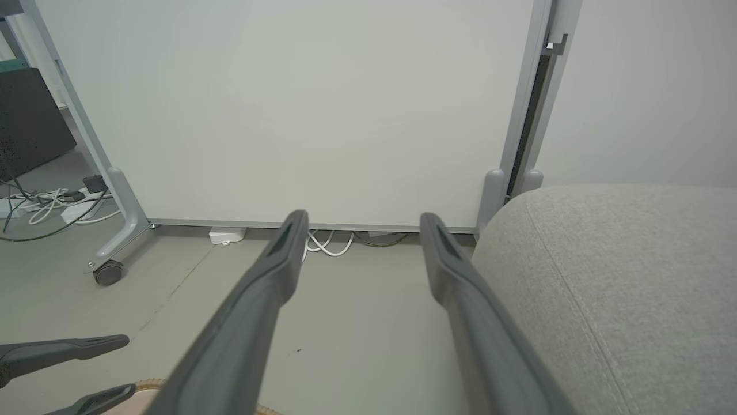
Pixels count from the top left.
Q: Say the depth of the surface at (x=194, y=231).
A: About 34.8 inches
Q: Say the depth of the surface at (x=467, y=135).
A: About 23.0 inches
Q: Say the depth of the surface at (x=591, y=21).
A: About 17.7 inches
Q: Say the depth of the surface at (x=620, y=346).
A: About 7.0 inches
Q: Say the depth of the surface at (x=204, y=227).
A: About 35.4 inches
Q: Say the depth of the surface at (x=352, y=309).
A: About 24.3 inches
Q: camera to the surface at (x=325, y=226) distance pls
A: About 29.8 inches
